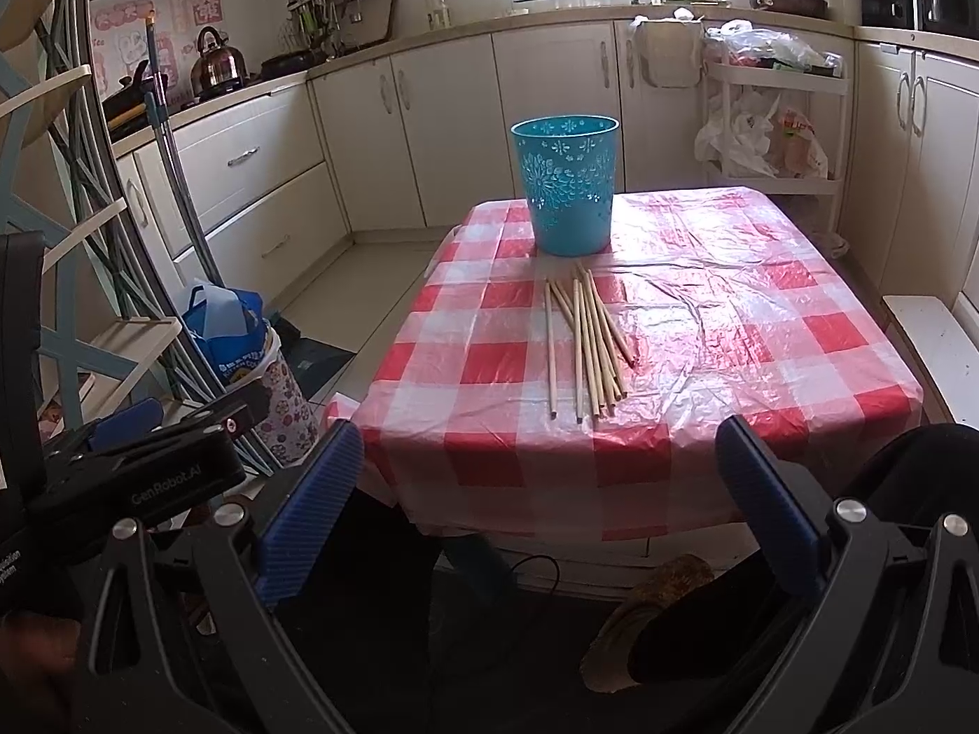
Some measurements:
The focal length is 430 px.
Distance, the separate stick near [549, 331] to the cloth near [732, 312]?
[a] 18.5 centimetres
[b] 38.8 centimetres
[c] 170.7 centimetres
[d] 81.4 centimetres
a
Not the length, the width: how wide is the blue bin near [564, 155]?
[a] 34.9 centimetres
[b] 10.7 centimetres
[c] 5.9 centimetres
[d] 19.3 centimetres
b
